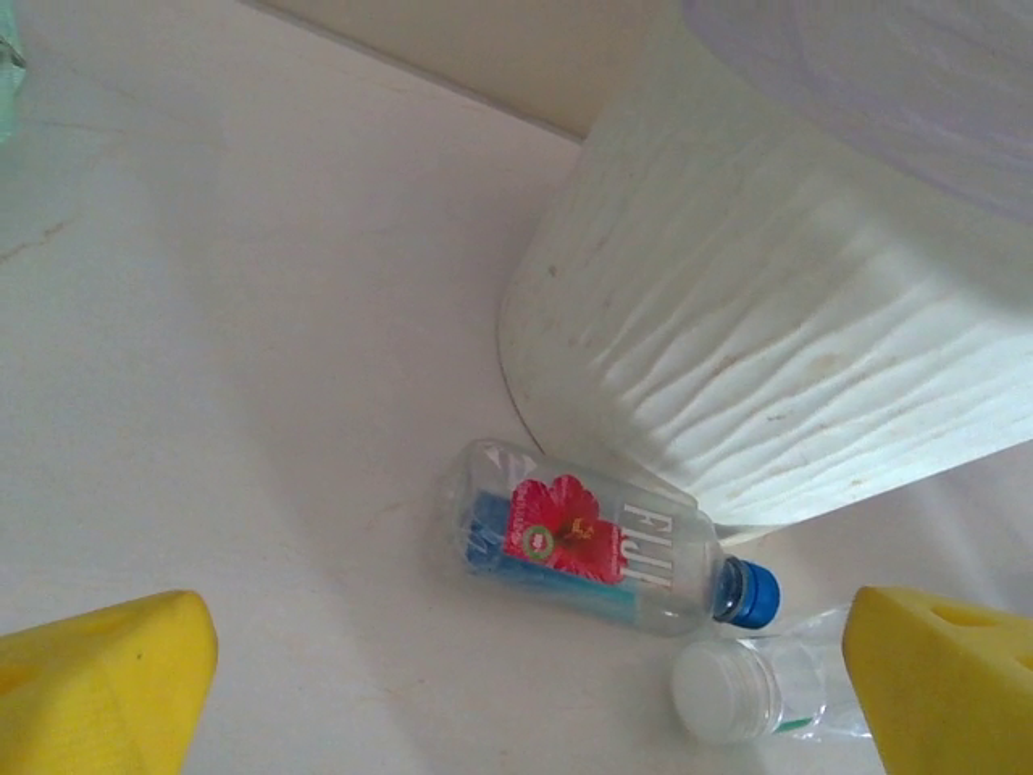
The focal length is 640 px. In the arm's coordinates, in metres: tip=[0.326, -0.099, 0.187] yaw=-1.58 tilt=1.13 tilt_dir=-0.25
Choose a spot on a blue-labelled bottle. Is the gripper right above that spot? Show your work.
Blue-labelled bottle: at (557, 532)
Spot straight below the gripper: (305, 749)
Gap right in the image ≈ 0.074 m
Gap up in the image ≈ 0.074 m
Image right, in the arm's axes = (cos(yaw), sin(yaw)) = (cos(-1.58), sin(-1.58)) = (-0.009, -1.000)
Image up, in the arm's axes = (-sin(yaw), cos(yaw)) = (1.000, -0.009)
Move = gap right * image right + gap up * image up = 0.074 * (-0.009, -1.000) + 0.074 * (1.000, -0.009) = (0.073, -0.075) m
New position = tip + move = (0.326, -0.099) + (0.073, -0.075) = (0.399, -0.174) m
Length of the move = sqrt(0.073^2 + (-0.075)^2) = 0.105 m
Lined up (within 0.02 m)? 0.105 >= 0.02, so no
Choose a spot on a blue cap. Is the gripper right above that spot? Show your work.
Blue cap: at (762, 596)
Spot straight below the gripper: (305, 749)
Gap right in the image ≈ 0.184 m
Gap up in the image ≈ 0.065 m
Image right, in the arm's axes = (cos(yaw), sin(yaw)) = (cos(-1.58), sin(-1.58)) = (-0.009, -1.000)
Image up, in the arm's axes = (-sin(yaw), cos(yaw)) = (1.000, -0.009)
Move = gap right * image right + gap up * image up = 0.184 * (-0.009, -1.000) + 0.065 * (1.000, -0.009) = (0.063, -0.185) m
New position = tip + move = (0.326, -0.099) + (0.063, -0.185) = (0.389, -0.284) m
Length of the move = sqrt(0.063^2 + (-0.185)^2) = 0.195 m
Lined up (within 0.02 m)? 0.195 >= 0.02, so no
